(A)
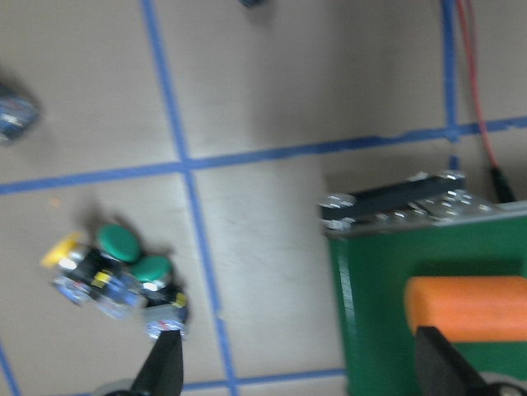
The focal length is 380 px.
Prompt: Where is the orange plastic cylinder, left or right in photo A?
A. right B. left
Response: A.

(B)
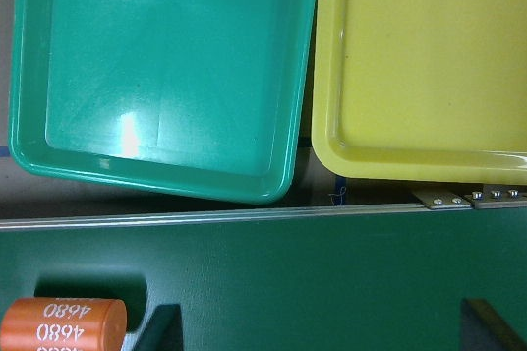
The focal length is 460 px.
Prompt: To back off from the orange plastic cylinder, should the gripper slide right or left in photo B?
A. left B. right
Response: B.

